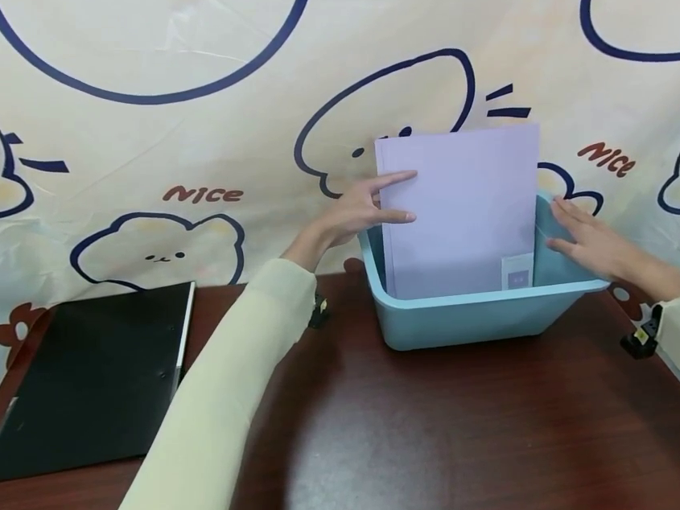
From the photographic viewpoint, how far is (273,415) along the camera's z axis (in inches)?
20.99

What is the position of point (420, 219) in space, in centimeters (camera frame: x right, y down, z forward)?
(12.4, -6.1, 58.9)

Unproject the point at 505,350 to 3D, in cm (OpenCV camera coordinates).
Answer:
(26.1, 16.7, 59.5)

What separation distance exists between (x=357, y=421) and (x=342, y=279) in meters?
0.271

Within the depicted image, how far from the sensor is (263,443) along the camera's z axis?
0.512 metres

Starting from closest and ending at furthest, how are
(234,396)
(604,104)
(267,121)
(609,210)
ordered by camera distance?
1. (234,396)
2. (267,121)
3. (604,104)
4. (609,210)

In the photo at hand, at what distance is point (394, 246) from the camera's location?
59.3 cm

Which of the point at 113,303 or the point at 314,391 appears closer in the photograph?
the point at 314,391

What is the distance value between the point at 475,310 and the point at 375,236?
184mm

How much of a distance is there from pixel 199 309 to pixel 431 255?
1.385ft

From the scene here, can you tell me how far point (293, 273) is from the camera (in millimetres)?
423

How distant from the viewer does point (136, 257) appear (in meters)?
0.623

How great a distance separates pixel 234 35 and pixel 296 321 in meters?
0.322

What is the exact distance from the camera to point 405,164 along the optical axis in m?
0.567

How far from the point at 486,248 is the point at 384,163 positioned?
8.85 inches

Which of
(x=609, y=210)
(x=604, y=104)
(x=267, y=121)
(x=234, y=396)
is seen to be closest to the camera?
(x=234, y=396)

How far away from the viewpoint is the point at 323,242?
0.475m

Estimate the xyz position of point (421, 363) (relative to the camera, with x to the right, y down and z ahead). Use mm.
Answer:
(126, 186, 586)

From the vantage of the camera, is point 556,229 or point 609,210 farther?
point 609,210

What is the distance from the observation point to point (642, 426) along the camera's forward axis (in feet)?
1.625

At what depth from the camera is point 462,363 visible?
583 millimetres

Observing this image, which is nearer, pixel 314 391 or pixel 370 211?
pixel 370 211

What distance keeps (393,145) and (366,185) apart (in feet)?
0.306
